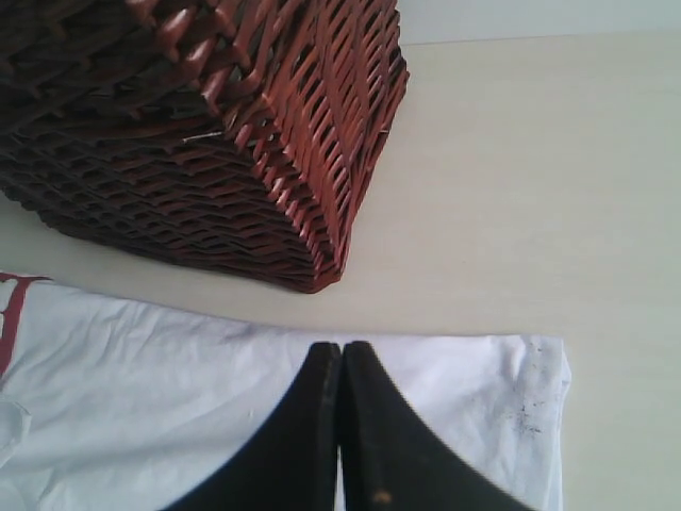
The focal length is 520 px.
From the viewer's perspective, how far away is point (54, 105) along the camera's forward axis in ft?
0.754

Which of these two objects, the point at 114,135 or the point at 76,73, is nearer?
the point at 76,73

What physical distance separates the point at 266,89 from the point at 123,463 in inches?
11.17

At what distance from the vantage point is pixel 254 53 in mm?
209

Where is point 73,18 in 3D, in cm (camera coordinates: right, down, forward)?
(-8.8, -7.2, 17.6)

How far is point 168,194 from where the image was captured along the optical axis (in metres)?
0.302

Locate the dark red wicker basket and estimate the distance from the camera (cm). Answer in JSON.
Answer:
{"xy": [203, 139], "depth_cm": 23.3}

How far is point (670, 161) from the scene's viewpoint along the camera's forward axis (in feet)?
1.281

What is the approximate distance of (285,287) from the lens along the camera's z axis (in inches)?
16.00

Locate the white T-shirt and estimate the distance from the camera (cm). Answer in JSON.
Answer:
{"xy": [150, 395], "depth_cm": 38.2}

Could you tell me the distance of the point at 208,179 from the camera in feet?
0.891

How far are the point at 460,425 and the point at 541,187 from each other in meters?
0.188

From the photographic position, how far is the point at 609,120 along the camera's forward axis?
41.9 centimetres

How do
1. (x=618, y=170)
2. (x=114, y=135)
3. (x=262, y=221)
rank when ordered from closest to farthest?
1. (x=114, y=135)
2. (x=262, y=221)
3. (x=618, y=170)

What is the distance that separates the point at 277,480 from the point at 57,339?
1.365ft

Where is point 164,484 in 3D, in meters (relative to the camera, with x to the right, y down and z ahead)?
(-0.114, 0.164, 0.348)

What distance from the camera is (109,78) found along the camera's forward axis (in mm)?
201

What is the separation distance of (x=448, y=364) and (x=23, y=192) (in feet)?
1.065

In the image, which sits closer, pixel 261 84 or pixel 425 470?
pixel 425 470

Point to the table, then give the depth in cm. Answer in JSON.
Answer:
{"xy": [532, 192], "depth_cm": 40.3}
